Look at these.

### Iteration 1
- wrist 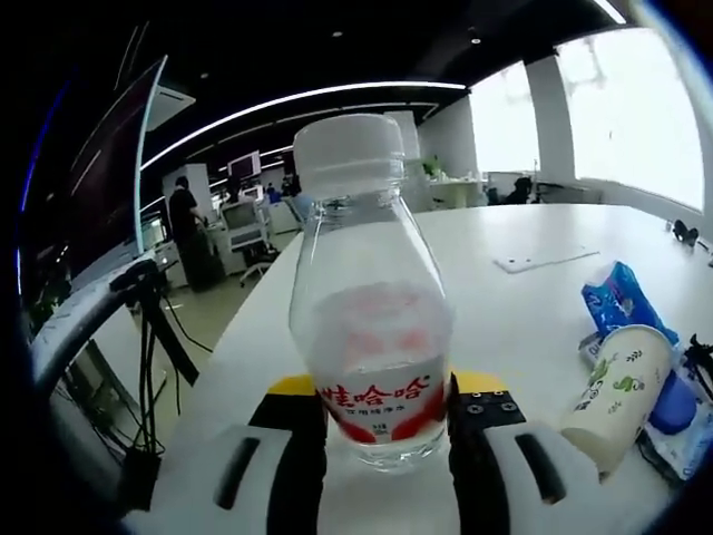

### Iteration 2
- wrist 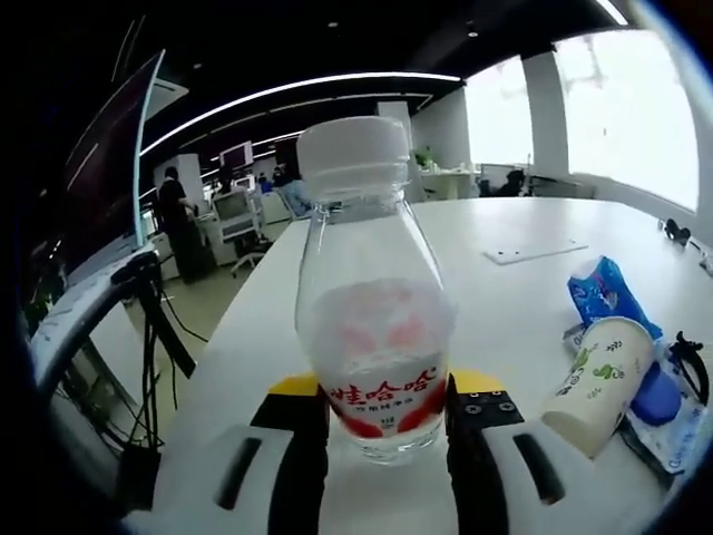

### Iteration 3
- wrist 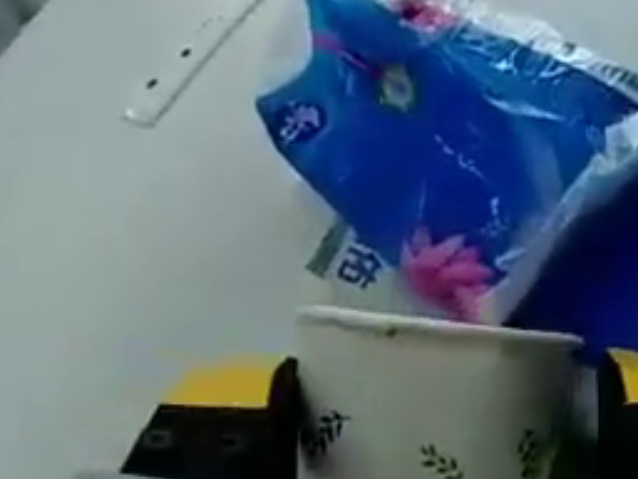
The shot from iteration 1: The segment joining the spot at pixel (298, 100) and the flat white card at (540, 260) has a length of 5053 mm.

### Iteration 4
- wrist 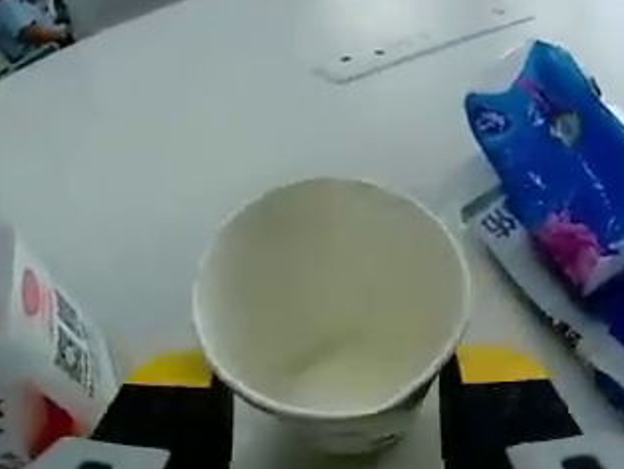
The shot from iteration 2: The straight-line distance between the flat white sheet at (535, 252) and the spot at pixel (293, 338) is 438 mm.
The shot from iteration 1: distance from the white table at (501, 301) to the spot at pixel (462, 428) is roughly 250 mm
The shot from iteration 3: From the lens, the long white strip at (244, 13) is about 357 mm away.
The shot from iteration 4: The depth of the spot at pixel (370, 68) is 358 mm.
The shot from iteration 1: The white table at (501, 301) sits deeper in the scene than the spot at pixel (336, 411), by 195 mm.
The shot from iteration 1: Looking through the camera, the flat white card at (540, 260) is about 366 mm away.
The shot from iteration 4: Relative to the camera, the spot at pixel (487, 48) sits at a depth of 358 mm.
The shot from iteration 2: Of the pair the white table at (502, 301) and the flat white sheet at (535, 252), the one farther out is the flat white sheet.
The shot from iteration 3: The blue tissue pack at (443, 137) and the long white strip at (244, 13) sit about 252 mm from each other.
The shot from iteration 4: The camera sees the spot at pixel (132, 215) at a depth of 265 mm.
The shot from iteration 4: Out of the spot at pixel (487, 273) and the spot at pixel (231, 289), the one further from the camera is the spot at pixel (487, 273).
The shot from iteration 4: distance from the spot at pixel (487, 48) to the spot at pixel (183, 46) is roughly 382 mm
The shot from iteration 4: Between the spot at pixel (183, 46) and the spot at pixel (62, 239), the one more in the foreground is the spot at pixel (62, 239).
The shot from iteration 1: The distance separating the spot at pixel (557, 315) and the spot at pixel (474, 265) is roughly 182 mm.
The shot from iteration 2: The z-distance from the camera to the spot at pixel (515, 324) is 227 mm.
